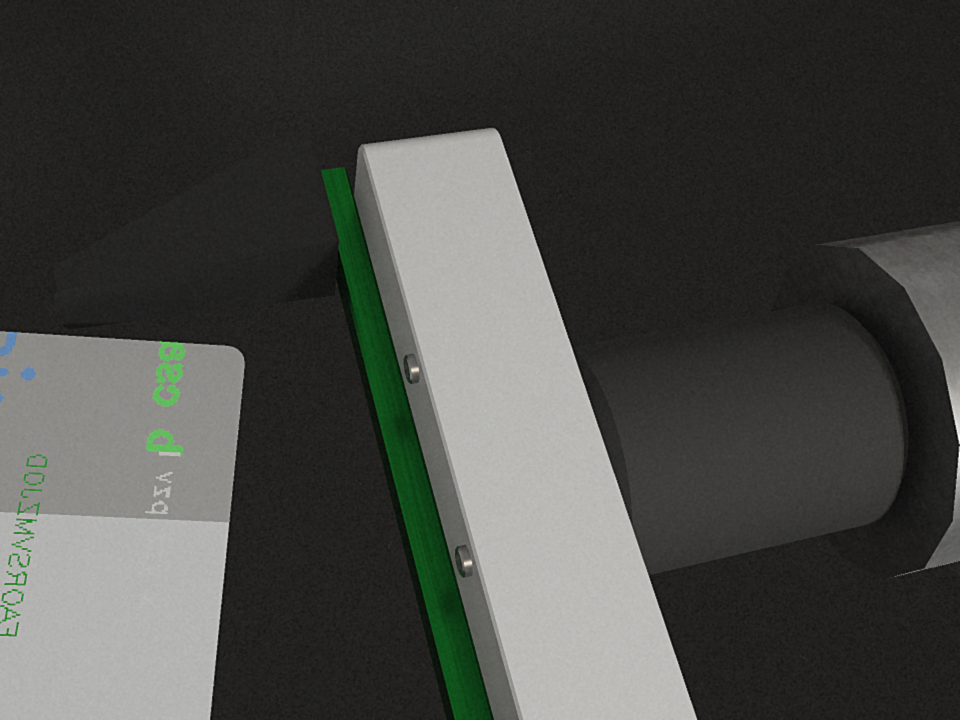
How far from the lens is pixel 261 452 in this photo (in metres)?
1.252

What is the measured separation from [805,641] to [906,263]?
1009 millimetres

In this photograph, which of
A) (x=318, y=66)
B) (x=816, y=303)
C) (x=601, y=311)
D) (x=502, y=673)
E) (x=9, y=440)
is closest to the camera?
(x=502, y=673)

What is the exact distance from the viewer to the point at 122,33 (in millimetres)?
1548

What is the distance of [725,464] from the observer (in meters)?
0.199

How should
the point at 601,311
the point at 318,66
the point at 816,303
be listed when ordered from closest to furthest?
1. the point at 816,303
2. the point at 601,311
3. the point at 318,66

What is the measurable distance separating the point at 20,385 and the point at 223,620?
3.289 ft

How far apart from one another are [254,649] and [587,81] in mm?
795

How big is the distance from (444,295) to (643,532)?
0.051 meters

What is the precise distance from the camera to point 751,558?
1192 millimetres

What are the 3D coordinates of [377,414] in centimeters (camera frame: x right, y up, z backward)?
(-1.8, -0.9, -21.0)

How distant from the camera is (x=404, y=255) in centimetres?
20.5

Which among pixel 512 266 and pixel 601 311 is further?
pixel 601 311

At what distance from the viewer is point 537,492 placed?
18.8 cm

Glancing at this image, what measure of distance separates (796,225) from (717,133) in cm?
15.7

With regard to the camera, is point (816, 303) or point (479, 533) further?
point (816, 303)

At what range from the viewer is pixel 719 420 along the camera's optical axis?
20.0 centimetres

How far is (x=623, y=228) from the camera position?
1.392 metres

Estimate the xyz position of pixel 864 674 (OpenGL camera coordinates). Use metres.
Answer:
(0.361, -0.295, -1.135)

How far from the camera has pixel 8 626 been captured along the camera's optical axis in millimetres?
188

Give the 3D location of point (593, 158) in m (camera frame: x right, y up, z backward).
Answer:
(0.135, 0.240, -1.443)

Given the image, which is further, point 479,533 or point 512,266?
point 512,266

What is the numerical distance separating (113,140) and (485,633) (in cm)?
138.5
